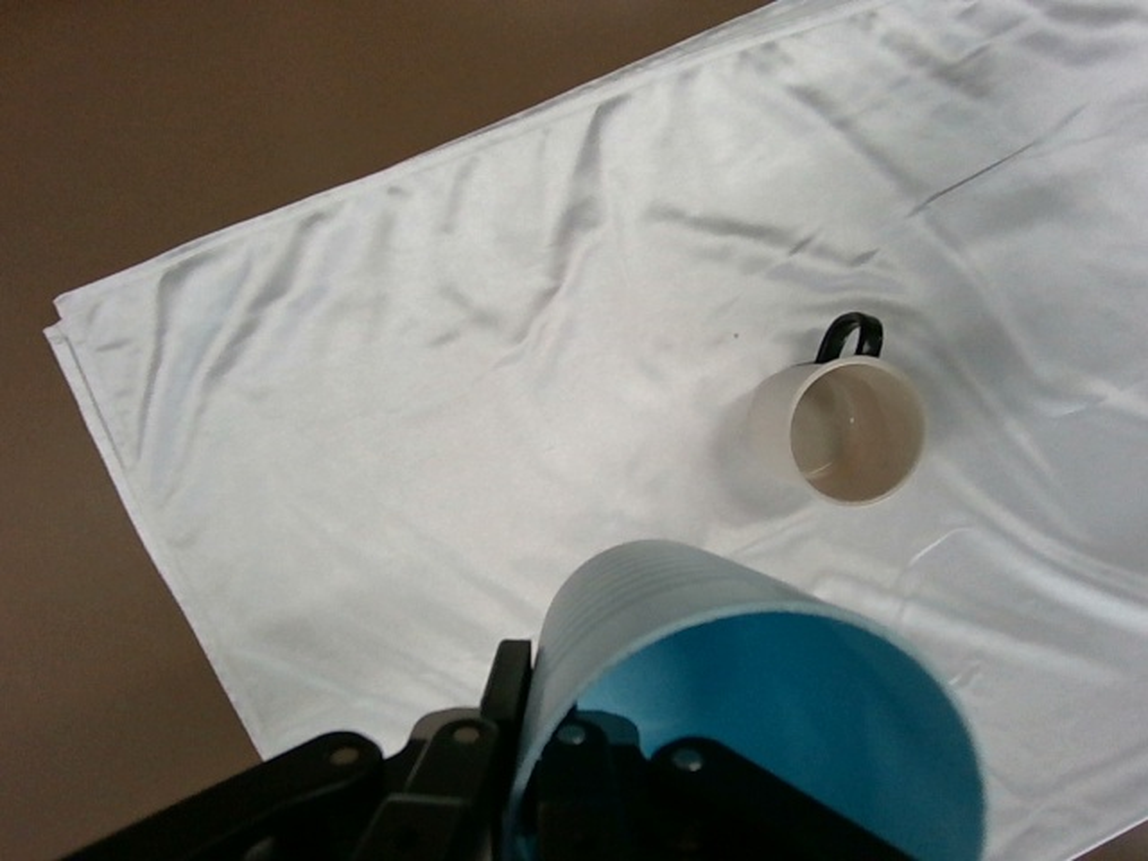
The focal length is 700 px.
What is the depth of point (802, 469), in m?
0.522
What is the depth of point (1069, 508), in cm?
54.2
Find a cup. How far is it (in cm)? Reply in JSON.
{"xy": [834, 422], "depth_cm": 51.9}
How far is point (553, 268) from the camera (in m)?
0.492
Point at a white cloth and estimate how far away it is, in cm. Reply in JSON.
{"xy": [381, 404], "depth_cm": 49.0}
